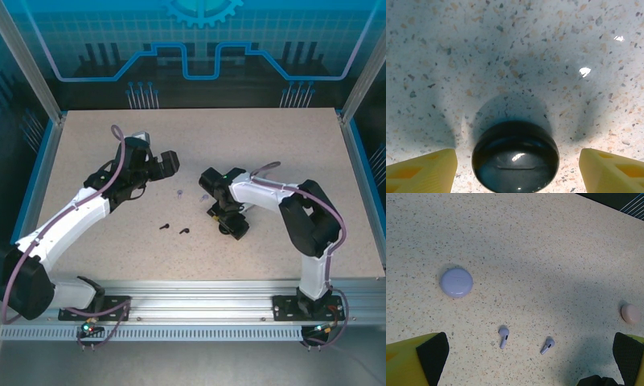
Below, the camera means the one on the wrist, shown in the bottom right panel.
Measured at the fingertips, my distance to the pale pink case at pixel (630, 313) is 40.3 centimeters.
The lilac case at pixel (456, 282) sits 21.2 centimeters from the gripper's fingertips.
